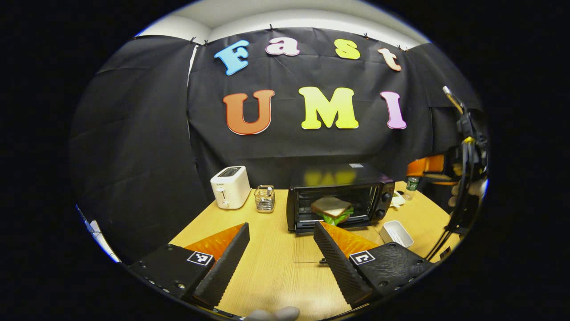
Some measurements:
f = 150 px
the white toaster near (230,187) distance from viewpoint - 516 mm.
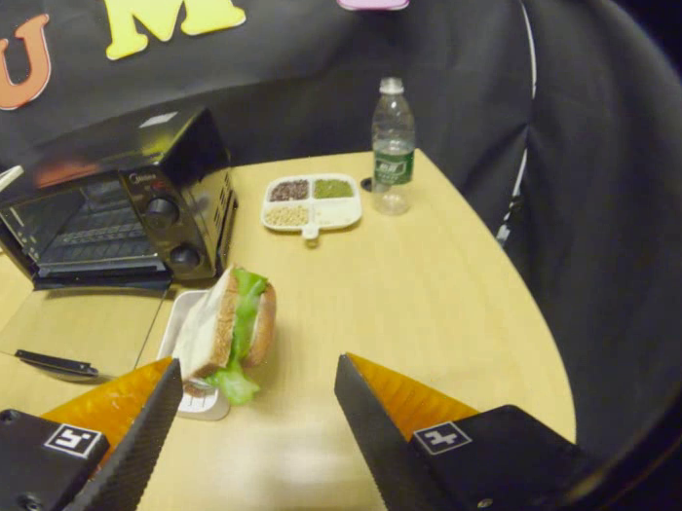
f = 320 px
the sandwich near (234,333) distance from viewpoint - 200 mm.
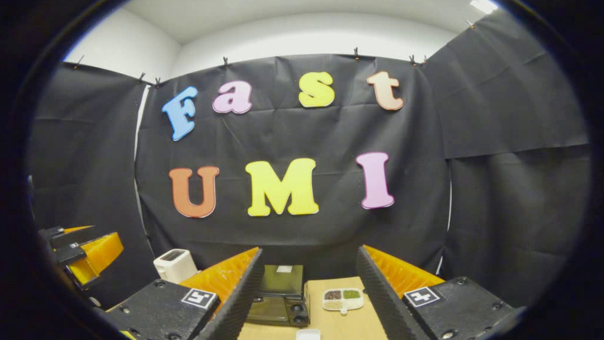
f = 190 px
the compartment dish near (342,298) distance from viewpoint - 567 mm.
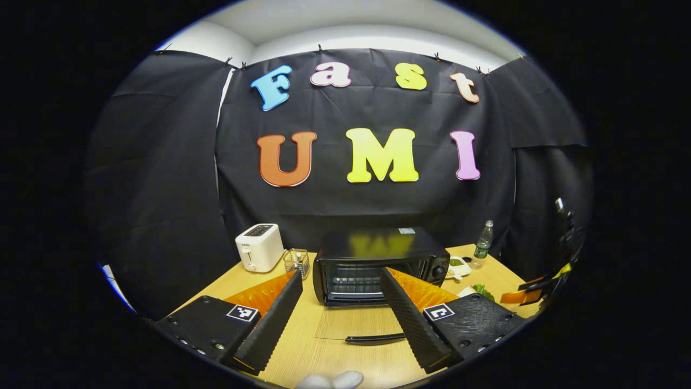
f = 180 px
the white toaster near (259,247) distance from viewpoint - 502 mm.
